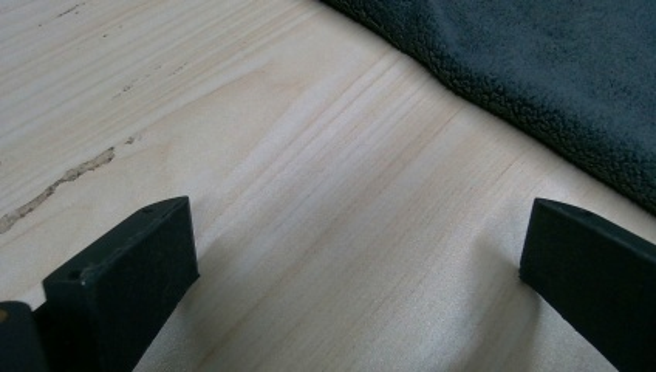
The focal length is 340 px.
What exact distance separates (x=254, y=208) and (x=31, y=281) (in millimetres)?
65

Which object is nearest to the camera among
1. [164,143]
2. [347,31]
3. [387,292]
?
[387,292]

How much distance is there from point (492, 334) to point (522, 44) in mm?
106

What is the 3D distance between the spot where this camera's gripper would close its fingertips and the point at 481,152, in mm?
47

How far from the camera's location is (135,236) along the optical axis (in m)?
0.063

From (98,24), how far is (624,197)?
0.693 feet

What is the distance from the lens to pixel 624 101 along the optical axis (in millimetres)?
115

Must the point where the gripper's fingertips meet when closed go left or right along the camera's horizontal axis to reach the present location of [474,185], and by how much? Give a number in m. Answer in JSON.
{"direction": "right", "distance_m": 0.038}

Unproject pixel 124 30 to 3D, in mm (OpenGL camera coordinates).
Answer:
(-87, 67, -142)

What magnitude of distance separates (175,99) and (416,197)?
0.308ft

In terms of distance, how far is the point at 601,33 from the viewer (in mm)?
131

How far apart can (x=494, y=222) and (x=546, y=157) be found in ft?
0.108

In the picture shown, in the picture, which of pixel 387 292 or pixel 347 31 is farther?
pixel 347 31

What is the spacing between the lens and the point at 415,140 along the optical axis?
0.117 m

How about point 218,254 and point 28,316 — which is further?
point 218,254

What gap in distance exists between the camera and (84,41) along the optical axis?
13.9 cm

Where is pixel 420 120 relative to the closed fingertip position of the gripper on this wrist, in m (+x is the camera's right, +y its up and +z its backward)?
(0.023, 0.031, -0.007)

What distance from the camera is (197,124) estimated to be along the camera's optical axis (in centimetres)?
12.0

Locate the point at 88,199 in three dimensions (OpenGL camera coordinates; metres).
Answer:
(-0.076, -0.004, -0.107)

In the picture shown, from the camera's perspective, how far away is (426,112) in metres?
0.122

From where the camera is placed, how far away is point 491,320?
0.296ft

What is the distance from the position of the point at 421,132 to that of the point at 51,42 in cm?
15.5

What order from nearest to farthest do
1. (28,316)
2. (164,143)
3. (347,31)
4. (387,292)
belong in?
1. (28,316)
2. (387,292)
3. (164,143)
4. (347,31)

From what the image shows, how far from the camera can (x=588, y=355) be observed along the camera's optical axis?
0.086 meters

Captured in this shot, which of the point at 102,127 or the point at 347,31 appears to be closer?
the point at 102,127

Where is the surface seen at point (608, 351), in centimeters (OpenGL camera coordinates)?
(5.5, -3.2, -6.5)

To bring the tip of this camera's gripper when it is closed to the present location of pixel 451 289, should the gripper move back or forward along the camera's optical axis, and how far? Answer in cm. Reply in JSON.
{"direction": "back", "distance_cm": 2.0}
